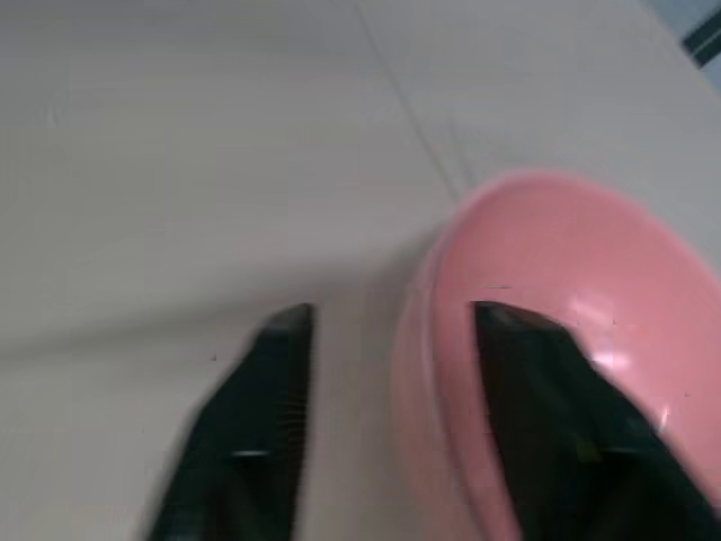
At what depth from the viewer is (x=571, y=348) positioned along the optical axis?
7.3cm

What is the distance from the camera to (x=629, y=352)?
191 millimetres

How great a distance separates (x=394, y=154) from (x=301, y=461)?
0.578 ft

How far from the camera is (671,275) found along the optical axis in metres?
0.191

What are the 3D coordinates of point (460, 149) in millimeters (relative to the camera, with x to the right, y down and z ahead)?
(59, -67, 247)

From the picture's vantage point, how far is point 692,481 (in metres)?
0.060

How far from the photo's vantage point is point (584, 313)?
19.0 cm

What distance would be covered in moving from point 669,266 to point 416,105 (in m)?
0.148

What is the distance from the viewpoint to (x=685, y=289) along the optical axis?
0.626ft

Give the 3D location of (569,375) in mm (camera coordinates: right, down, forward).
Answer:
(33, 16, 67)

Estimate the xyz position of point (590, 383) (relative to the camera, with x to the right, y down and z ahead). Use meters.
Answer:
(0.035, 0.017, 0.066)

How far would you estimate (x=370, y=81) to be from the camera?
0.785 feet

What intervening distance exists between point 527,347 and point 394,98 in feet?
0.660

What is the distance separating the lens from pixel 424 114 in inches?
9.76

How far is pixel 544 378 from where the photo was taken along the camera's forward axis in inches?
2.66
